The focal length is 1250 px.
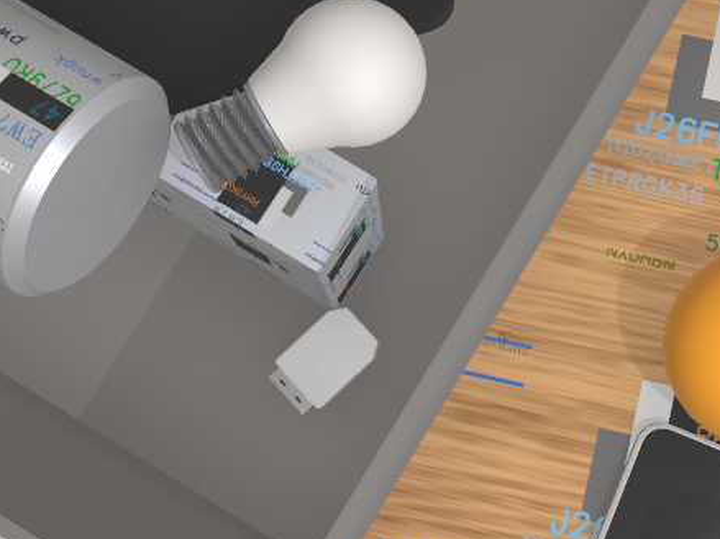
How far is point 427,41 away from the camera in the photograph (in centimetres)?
51.0

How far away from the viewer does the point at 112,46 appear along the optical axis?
418 millimetres

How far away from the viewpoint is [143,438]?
50.6 centimetres

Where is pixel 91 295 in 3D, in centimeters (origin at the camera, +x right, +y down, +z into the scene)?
(-10.7, 1.1, 51.3)

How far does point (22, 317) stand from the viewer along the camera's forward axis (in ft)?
1.690

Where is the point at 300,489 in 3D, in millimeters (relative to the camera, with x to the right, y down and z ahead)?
(-23, 87, 497)

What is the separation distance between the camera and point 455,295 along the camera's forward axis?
49.9 centimetres

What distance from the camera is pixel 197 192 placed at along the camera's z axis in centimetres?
41.7

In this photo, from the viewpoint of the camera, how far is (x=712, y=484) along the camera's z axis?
0.476 m

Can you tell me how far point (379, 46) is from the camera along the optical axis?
364 millimetres

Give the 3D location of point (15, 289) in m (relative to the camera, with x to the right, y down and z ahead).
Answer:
(-0.098, 0.006, 0.368)

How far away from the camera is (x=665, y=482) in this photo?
1.568 feet
